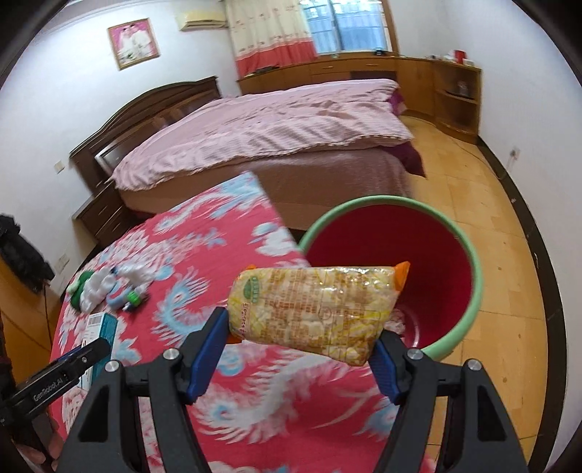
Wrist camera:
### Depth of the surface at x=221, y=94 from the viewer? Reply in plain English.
2380 millimetres, roughly.

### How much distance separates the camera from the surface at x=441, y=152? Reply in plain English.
That's 1380 millimetres.

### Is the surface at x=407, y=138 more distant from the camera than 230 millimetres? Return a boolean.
True

